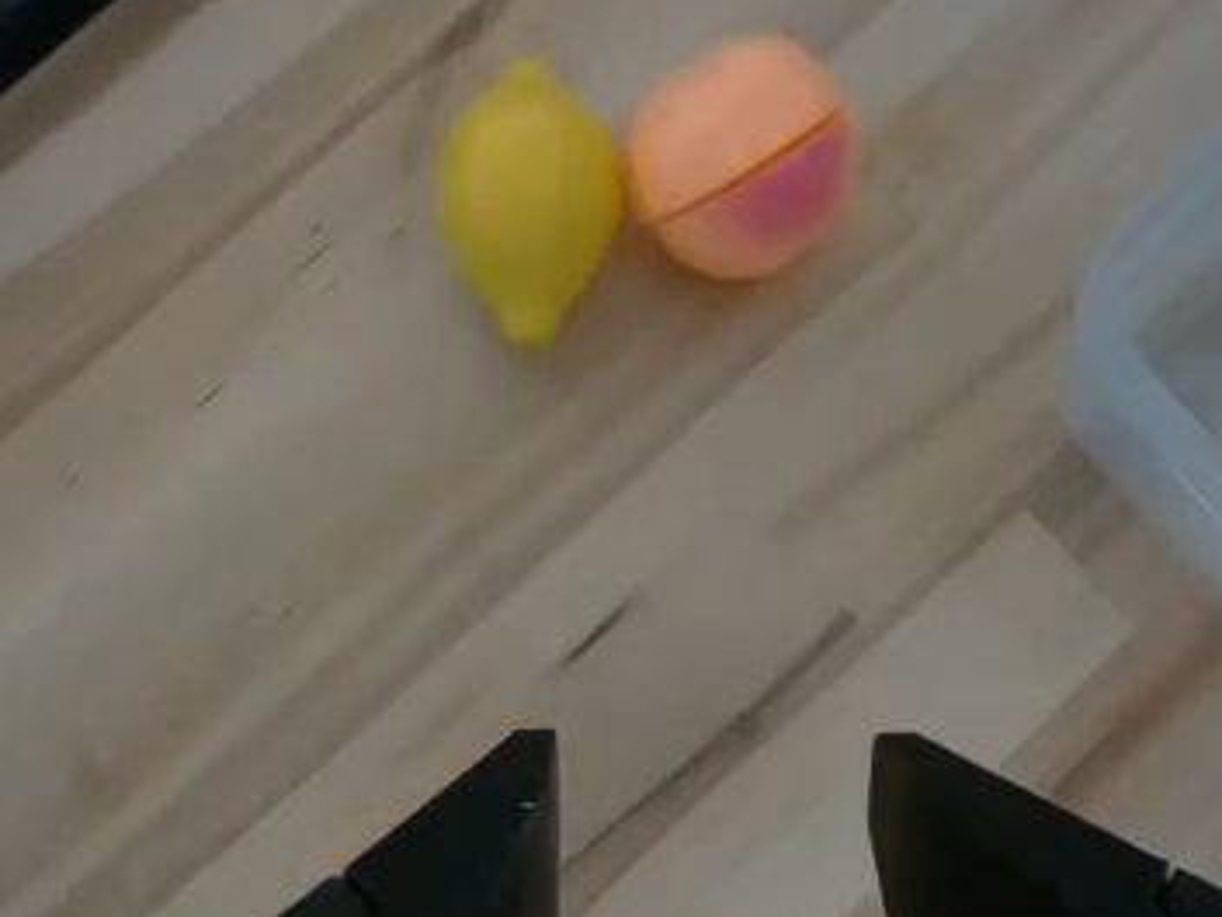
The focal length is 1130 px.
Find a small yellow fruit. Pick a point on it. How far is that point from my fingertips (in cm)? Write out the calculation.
Where the fingertips would meet: at (723, 793), depth ≈ 11.0 cm
Small yellow fruit: at (529, 158), depth ≈ 24.4 cm
Forward = object depth - fingertip depth = 24.4 - 11.0 = 13.4 cm
Right of the fingertips ≈ -3.0 cm
Down from the fingertips ≈ -11.5 cm
Distance = sqrt(forward^2 + right^2 + down^2) = sqrt(13.4^2 + (-3.0)^2 + (-11.5)^2) = 17.9 cm
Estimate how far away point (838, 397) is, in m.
0.28
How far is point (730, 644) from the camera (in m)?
0.28
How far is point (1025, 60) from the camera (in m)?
0.29
